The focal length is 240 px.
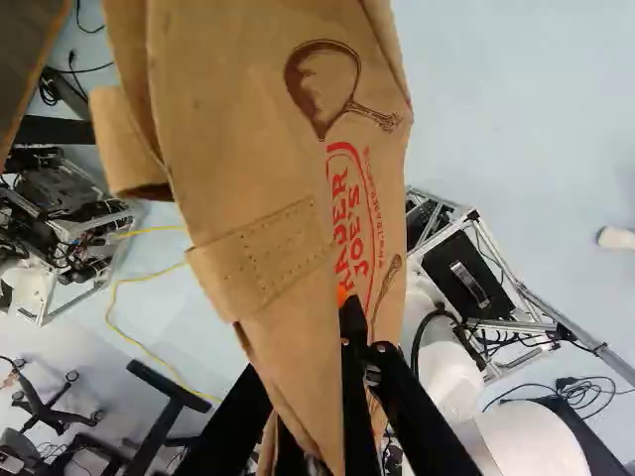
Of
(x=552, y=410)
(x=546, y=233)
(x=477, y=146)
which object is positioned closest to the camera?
(x=477, y=146)

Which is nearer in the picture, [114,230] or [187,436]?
[114,230]

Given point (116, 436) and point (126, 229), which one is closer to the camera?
point (126, 229)

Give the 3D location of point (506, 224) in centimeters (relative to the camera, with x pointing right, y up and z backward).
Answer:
(86.7, 10.6, -112.7)

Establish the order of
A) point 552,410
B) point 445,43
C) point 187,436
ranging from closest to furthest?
point 445,43
point 552,410
point 187,436

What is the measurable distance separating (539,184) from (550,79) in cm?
42.3

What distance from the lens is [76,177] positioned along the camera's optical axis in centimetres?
96.3

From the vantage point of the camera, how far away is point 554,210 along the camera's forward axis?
109.9cm

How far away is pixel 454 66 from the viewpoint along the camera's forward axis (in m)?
0.91

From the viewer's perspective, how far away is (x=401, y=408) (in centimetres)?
10.0

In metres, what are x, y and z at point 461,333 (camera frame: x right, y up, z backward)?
(0.354, -0.227, -0.613)

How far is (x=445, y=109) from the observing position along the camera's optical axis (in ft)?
3.17

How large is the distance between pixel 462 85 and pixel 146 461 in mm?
2289

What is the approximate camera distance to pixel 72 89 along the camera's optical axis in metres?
0.93

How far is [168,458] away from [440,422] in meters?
2.58

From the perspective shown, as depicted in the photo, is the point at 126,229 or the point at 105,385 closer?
the point at 126,229

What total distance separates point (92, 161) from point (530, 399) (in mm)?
2762

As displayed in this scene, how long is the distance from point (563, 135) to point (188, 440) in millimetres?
2865

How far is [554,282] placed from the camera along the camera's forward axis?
48.42 inches

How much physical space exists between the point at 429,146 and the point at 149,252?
4.698ft

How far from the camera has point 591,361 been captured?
1.37 meters

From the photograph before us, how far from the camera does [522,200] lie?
1.09 meters

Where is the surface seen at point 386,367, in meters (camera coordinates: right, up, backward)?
(0.029, -0.059, -0.115)
